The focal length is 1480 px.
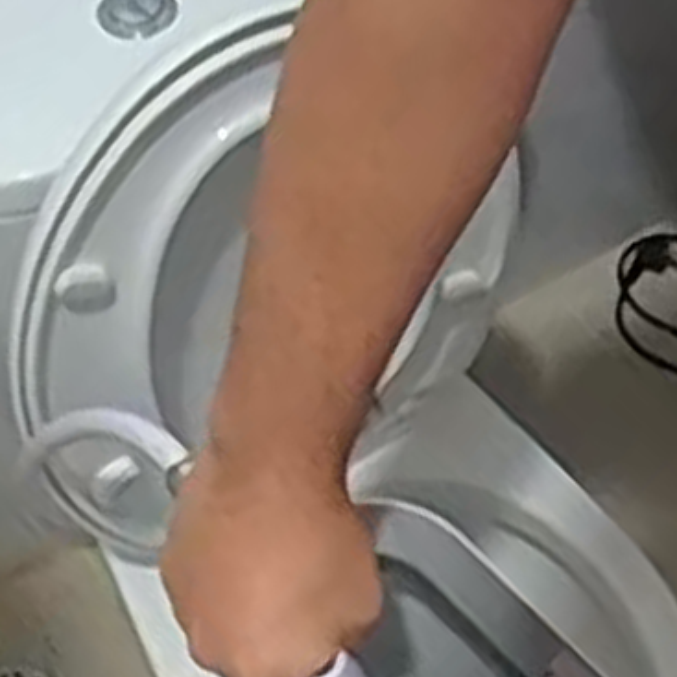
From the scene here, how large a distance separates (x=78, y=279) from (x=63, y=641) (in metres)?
0.689

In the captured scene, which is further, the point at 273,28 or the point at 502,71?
the point at 273,28

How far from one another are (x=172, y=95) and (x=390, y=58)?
0.270 metres

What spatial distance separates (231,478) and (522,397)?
3.218ft

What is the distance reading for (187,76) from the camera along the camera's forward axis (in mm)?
732

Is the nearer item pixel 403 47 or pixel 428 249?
pixel 403 47

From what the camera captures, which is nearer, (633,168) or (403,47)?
(403,47)

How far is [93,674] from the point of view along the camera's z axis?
54.03 inches

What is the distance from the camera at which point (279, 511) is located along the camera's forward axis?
582mm

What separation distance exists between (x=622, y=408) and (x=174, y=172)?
0.862 m

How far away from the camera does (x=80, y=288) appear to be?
776 millimetres

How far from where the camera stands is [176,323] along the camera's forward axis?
90.1 centimetres

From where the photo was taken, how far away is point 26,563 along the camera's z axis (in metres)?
1.379

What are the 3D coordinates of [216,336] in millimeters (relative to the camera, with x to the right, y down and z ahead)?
(-75, -1, 918)

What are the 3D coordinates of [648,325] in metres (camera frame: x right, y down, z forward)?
(0.327, -0.014, 1.559)

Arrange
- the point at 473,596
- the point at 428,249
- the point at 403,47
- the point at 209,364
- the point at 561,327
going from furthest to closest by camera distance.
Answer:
the point at 561,327
the point at 209,364
the point at 473,596
the point at 428,249
the point at 403,47

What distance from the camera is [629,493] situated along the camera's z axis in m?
1.494

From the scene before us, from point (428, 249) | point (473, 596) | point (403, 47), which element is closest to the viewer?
point (403, 47)

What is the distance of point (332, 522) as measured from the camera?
59.3cm

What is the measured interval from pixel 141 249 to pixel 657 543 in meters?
0.847

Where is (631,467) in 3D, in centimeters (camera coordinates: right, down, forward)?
(30.0, 13.2, 150.9)

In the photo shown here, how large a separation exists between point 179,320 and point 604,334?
754 millimetres

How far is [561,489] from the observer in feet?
3.360
